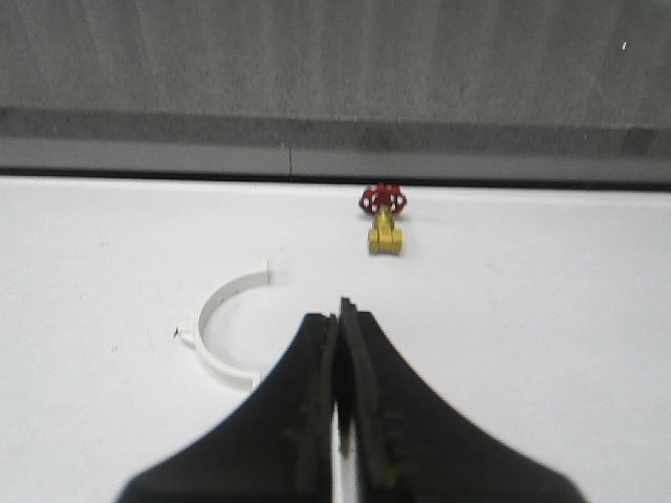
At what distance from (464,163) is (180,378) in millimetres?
387

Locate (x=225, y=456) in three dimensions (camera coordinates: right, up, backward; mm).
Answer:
(-14, -28, -64)

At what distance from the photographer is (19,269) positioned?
50.6 centimetres

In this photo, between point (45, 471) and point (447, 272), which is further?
point (447, 272)

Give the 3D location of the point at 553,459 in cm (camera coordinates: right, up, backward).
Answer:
(15.4, -16.4, -36.9)

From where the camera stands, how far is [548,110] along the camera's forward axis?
57.6cm

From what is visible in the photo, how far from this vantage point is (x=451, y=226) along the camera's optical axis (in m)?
0.566

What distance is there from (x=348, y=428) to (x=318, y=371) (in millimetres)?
25

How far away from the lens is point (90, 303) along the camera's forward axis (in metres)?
0.475

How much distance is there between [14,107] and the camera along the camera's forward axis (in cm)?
56.7

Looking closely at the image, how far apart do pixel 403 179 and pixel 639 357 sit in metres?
0.306

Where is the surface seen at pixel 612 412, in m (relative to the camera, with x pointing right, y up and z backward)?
(0.211, -0.140, -0.395)

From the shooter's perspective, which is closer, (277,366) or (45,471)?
(277,366)

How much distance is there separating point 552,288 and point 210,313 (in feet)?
1.059

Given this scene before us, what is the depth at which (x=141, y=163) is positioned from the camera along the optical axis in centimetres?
61.7

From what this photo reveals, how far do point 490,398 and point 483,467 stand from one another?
37.2cm

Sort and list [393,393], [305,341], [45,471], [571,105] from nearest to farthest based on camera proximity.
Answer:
[393,393]
[305,341]
[45,471]
[571,105]

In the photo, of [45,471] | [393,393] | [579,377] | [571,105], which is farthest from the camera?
[571,105]

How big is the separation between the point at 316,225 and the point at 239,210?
0.092 metres

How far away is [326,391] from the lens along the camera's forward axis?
85mm

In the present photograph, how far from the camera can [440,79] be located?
0.561 m

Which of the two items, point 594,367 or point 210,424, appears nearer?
point 210,424

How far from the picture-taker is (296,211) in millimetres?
585
